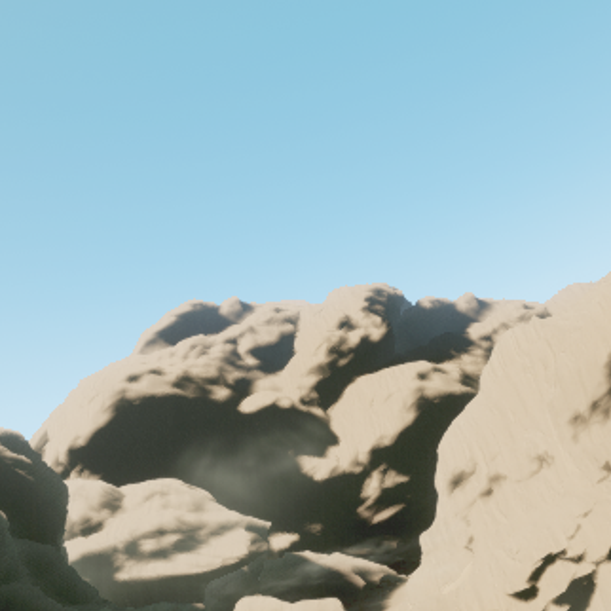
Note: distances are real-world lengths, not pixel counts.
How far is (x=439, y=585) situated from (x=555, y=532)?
64.9 feet

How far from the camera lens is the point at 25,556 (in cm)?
4989

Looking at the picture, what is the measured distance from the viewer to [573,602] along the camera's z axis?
2116 inches

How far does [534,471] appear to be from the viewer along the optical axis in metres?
72.1

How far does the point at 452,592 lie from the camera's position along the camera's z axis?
216 ft

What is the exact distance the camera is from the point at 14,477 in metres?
60.1

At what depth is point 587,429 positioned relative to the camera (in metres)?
65.7

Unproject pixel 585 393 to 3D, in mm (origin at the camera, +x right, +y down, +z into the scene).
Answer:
(32240, 10217, 65466)

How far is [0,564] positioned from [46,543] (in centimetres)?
1407

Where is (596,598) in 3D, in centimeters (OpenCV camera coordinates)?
(2861, 2872, 5242)

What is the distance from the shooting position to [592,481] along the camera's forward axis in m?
60.9

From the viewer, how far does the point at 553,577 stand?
5570 centimetres

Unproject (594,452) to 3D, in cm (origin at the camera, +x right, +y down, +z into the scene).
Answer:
(3279, 1663, 6321)

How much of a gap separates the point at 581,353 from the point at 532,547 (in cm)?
2327

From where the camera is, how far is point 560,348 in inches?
2934

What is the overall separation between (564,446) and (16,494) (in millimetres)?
58098
